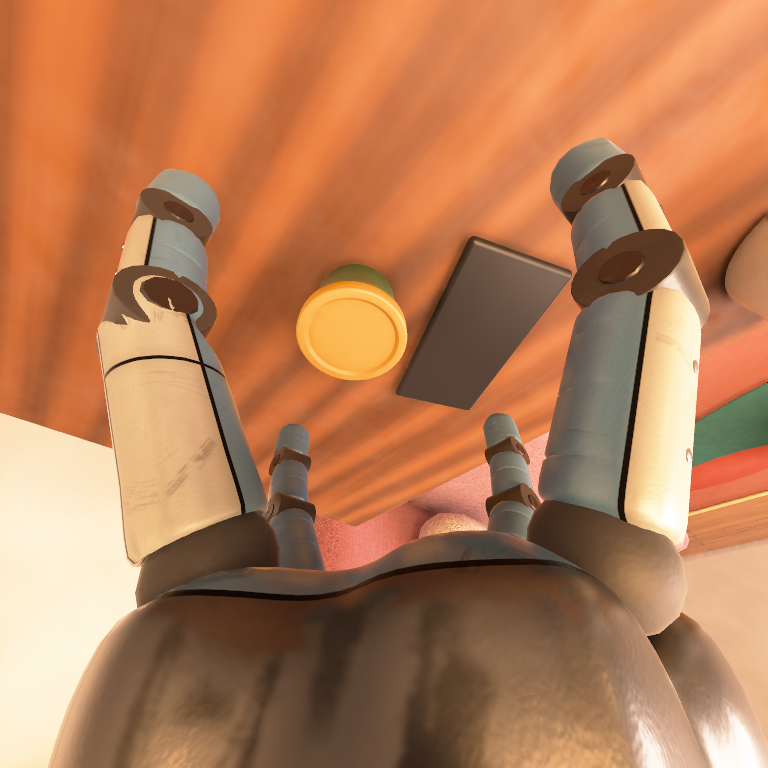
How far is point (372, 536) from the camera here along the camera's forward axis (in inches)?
38.83

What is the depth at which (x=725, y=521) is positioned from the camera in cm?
263.6

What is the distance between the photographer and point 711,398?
1.511 meters

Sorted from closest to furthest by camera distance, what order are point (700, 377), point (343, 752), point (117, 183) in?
point (343, 752)
point (117, 183)
point (700, 377)

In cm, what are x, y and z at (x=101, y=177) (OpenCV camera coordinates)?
(-15.0, -11.0, 15.9)

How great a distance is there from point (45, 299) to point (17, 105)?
0.116m

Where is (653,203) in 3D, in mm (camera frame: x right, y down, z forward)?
(55, -37, 61)

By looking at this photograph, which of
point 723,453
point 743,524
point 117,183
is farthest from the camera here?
point 743,524

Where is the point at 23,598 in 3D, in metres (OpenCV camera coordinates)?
(-0.829, 0.493, 0.688)

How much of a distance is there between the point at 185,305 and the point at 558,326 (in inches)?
9.47

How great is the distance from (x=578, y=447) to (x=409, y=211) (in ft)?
0.547

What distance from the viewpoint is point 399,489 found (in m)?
0.399

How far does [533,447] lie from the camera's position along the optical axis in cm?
94.6

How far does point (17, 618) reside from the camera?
0.668 metres

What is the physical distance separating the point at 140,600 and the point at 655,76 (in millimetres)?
248

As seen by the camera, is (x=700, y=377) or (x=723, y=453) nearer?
(x=700, y=377)

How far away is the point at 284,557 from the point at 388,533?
1.045 meters

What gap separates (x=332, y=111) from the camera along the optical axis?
142mm

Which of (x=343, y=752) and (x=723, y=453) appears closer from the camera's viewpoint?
(x=343, y=752)

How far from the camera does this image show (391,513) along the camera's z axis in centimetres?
110.1

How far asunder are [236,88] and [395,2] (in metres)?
0.076

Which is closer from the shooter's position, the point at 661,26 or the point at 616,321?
the point at 616,321

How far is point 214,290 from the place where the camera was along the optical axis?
0.203m
